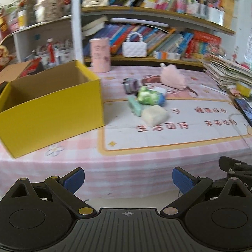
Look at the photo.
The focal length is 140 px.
Which is closer to the camera if you compare the pink plush toy @ (173, 77) and the mint-green bar @ (135, 107)?
the mint-green bar
Work out how far the pale foam-like block @ (155, 116) is from the camera's viewpoint. Measure in meters. Roughly is fine.
0.33 m from the camera.
How far from the white quilted handbag @ (134, 48) is the small dark gadget @ (130, 85)? Measure in meters. Roughly is fine.
Around 0.38 m, point to point.
